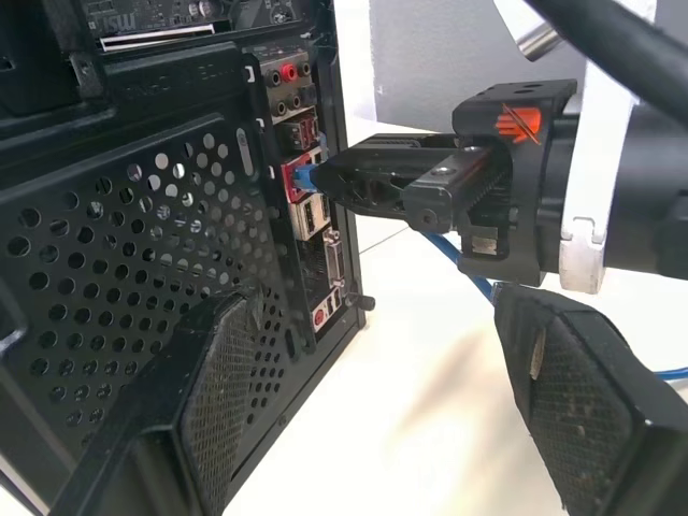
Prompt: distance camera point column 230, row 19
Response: The image puts point column 230, row 19 at a depth of 20.2 cm.

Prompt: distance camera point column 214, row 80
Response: The image puts point column 214, row 80 at a depth of 15.0 cm.

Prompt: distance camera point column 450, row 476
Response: The image puts point column 450, row 476 at a depth of 20.1 cm.

